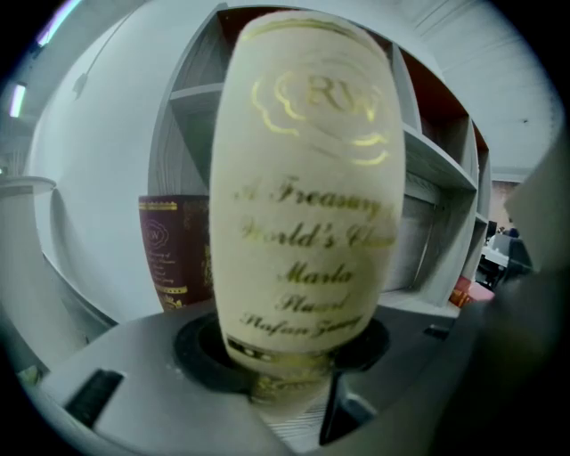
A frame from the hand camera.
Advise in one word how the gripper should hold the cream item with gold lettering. Gently
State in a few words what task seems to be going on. Handling a cream book with gold lettering
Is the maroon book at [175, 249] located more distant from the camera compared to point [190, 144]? nope
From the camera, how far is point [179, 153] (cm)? 12.7cm
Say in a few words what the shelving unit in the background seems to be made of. Grey wood or wood-effect board
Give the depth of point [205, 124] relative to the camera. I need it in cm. 14.5cm
